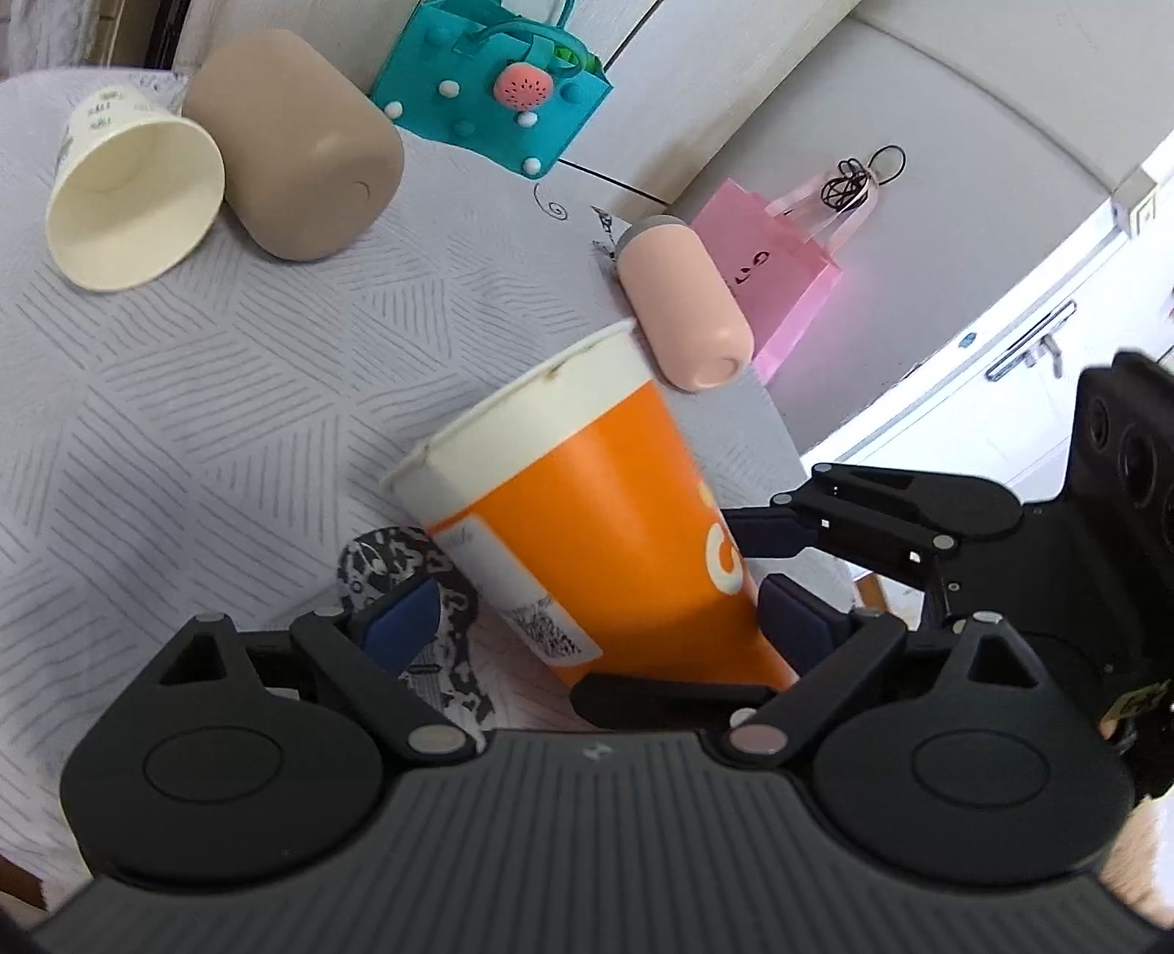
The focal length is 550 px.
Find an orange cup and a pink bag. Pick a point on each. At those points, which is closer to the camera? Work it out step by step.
Orange cup: pixel (564, 494), depth ~ 11.9 cm
Pink bag: pixel (776, 269), depth ~ 81.1 cm
Depths: 11.9 < 81.1
Closer: orange cup
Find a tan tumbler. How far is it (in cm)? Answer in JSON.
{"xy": [312, 153], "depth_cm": 15.4}
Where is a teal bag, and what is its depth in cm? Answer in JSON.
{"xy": [491, 81], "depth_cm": 56.0}
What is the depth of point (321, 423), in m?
0.168
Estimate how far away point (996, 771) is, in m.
0.043
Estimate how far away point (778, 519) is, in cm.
17.1
